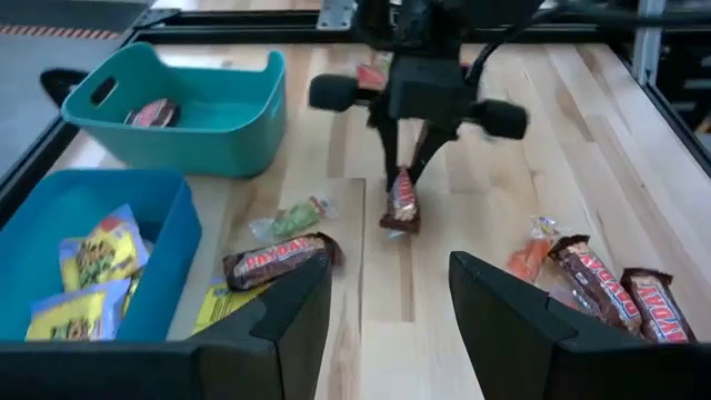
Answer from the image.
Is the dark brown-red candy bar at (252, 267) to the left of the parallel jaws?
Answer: Yes.
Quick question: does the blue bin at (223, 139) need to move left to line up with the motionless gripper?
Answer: No.
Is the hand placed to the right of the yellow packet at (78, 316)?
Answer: Yes.
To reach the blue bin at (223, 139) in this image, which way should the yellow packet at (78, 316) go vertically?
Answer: Up.
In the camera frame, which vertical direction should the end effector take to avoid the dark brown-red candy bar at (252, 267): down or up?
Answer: Up.
